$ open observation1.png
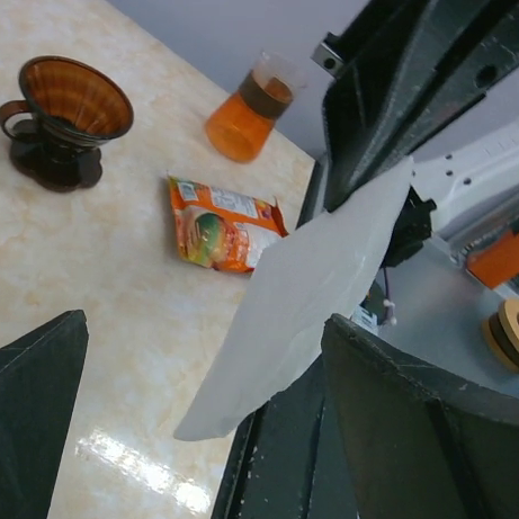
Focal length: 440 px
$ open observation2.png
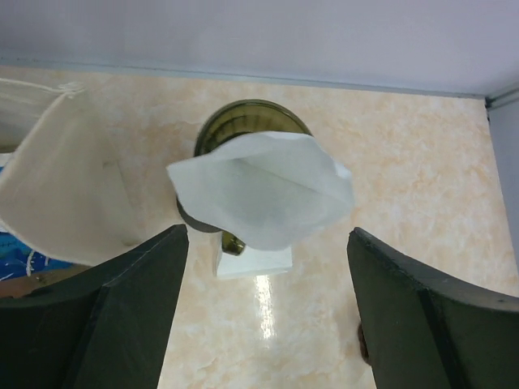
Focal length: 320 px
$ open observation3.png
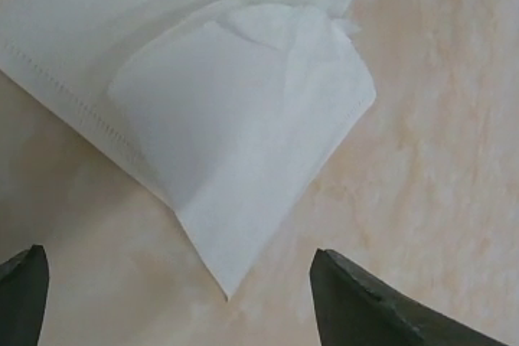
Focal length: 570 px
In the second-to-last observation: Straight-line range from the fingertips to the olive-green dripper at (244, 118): 140mm.
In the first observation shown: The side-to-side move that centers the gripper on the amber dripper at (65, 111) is 138mm left.
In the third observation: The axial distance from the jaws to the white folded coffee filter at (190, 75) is 60mm.
